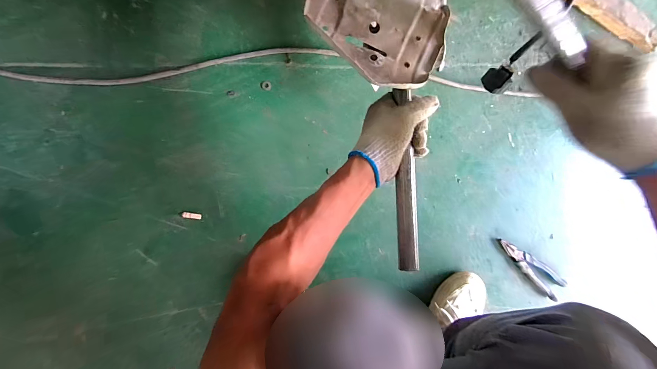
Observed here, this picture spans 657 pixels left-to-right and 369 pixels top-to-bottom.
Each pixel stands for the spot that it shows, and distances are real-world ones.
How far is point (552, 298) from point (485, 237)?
0.678 ft

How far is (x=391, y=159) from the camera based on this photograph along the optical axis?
370 mm

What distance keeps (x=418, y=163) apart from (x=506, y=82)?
0.345m

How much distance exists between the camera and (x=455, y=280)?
0.653 m

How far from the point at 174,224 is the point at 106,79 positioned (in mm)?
316

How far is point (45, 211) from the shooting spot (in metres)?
0.578

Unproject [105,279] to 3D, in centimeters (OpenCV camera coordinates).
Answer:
(-45.2, 19.3, 59.9)

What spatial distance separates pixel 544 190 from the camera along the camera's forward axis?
706mm

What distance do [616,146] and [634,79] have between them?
0.056 meters

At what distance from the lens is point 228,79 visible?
622 mm

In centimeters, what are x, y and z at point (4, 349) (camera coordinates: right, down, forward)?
(-62.7, 32.0, 57.3)

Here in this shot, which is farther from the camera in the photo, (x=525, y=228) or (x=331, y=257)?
(x=525, y=228)

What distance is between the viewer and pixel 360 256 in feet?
2.160

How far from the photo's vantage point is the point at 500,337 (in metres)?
0.326

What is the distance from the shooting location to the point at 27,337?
58.3 cm

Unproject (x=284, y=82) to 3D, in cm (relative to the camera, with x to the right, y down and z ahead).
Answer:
(-9.5, -21.8, 63.6)

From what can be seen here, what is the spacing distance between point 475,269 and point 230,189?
587mm

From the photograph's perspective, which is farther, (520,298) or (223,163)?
(520,298)

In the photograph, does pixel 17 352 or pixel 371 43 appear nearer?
pixel 371 43

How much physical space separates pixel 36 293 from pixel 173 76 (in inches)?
20.01

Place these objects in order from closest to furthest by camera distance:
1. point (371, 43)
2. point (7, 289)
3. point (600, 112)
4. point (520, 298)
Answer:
point (600, 112)
point (371, 43)
point (7, 289)
point (520, 298)

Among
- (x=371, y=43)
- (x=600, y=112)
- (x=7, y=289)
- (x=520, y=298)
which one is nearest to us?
(x=600, y=112)

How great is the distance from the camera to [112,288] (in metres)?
0.600
